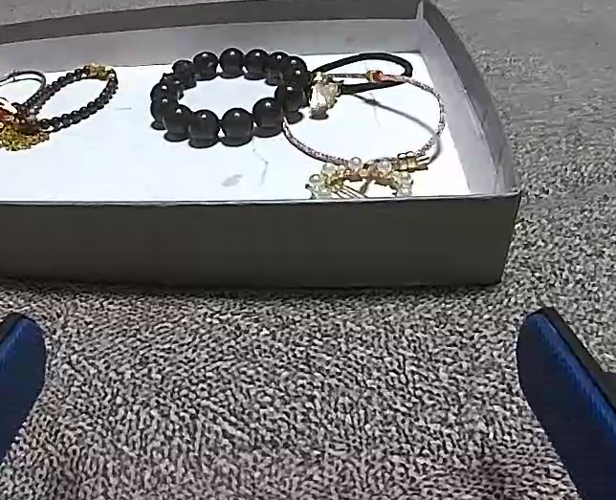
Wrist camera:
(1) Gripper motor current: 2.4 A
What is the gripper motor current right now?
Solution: The gripper motor current is 2.4 A.
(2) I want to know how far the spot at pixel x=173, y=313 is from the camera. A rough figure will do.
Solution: I'd estimate 18 centimetres.
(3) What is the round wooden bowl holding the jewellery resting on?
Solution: It's a shallow box with straight sides, not a round wooden bowl, and it's on a grey textured surface.
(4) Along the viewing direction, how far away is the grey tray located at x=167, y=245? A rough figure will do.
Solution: Maybe 18 centimetres.
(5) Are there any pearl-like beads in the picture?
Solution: Yes, there are some small pearl-like beads on one of the pieces.
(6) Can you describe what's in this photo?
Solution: Several bracelets or similar accessories lie in a shallow, open box on a speckled grey surface, with two blue gripper fingers at the lower edges.
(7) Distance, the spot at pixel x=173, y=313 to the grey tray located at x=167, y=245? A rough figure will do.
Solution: Looks like 2 centimetres.
